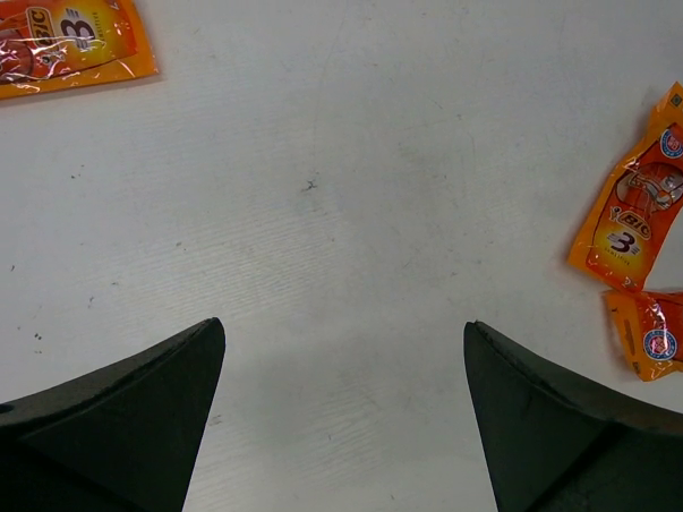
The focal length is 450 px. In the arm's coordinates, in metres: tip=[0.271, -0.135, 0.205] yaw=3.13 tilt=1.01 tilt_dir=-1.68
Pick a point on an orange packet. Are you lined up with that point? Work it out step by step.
Orange packet: pixel (648, 187)
Going straight down, the gripper lands at: (315, 329)
Error right in the image ≈ 0.276 m
Error up in the image ≈ 0.122 m
Image right, in the arm's axes = (cos(yaw), sin(yaw)) = (cos(3.13), sin(3.13)) = (-1.000, 0.012)
Image up, in the arm's axes = (-sin(yaw), cos(yaw)) = (-0.012, -1.000)
Move = error right * image right + error up * image up = 0.276 * (-1.000, 0.012) + 0.122 * (-0.012, -1.000) = (-0.277, -0.119) m
Target = tip + move = (0.271, -0.135) + (-0.277, -0.119) = (-0.006, -0.254) m
Length of the move = sqrt((-0.277)^2 + (-0.119)^2) = 0.301 m
Lined up (within 0.02 m)? 0.301 >= 0.02, so no
